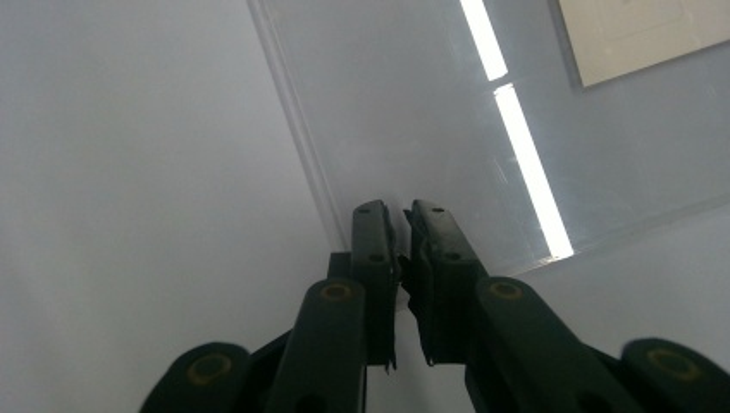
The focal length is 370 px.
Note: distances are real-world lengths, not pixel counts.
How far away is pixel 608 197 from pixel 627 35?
0.051 metres

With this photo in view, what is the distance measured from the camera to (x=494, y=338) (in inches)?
2.40

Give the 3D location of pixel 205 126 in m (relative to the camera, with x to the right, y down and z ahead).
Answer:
(-0.049, -0.025, 0.117)

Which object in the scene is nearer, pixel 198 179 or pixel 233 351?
pixel 233 351

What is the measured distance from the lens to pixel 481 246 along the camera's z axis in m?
0.121

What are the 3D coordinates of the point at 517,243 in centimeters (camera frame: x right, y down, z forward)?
(5.0, 1.2, 12.1)

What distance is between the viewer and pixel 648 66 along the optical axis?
0.116 meters

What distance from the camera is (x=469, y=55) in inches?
4.56

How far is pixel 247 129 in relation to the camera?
117mm

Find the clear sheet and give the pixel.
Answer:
[405,104]

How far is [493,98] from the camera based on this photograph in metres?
0.117

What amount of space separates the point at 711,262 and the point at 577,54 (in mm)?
82

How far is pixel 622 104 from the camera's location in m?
0.118

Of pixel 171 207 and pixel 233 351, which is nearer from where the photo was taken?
pixel 233 351

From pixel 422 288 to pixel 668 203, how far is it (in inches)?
3.78

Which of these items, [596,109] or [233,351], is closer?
[233,351]

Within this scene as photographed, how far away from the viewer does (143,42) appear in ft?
0.374

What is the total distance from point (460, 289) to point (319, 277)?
0.057 meters
